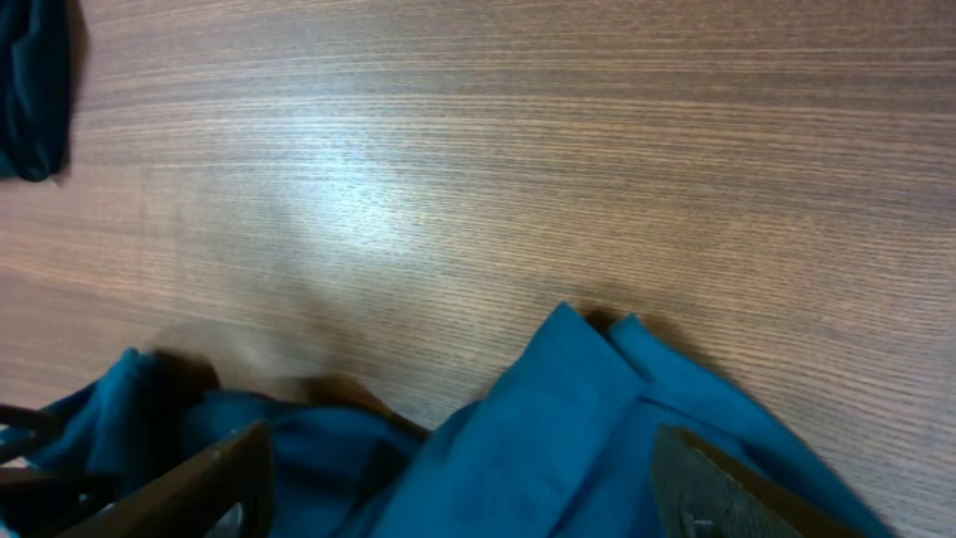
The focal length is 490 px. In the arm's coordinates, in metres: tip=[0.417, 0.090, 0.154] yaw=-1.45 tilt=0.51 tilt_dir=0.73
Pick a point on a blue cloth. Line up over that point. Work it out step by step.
Blue cloth: pixel (539, 492)
Spot straight below the gripper: (564, 340)
Error right in the image ~ -0.008 m
Error up in the image ~ -0.065 m
Image right, in the arm's axes = (cos(yaw), sin(yaw)) = (cos(-1.45), sin(-1.45)) = (0.121, -0.993)
Image up, in the arm's axes = (-sin(yaw), cos(yaw)) = (0.993, 0.121)
Move = error right * image right + error up * image up = -0.008 * (0.121, -0.993) + (-0.065) * (0.993, 0.121) = (-0.066, 0.000) m
Goal = tip + move = (0.417, 0.090) + (-0.066, 0.000) = (0.351, 0.090) m
Length of the move = sqrt((-0.066)**2 + 0.000**2) = 0.066 m
Lined up already (within 0.02 m)? 0.066 >= 0.02, so no
